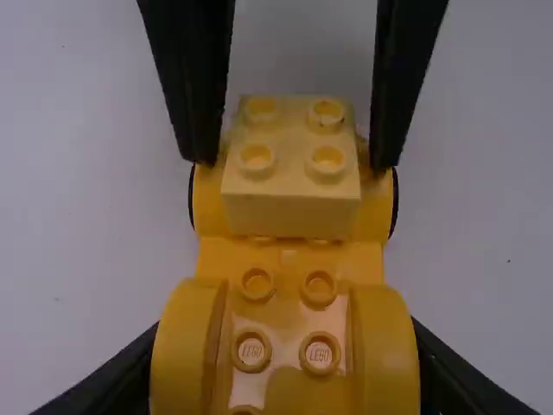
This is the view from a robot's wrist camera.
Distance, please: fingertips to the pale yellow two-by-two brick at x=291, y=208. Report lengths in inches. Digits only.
1.4

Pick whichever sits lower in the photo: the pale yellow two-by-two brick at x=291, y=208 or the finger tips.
the finger tips

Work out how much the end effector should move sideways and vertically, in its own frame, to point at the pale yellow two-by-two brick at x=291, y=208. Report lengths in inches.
right: 0.1, up: 1.4

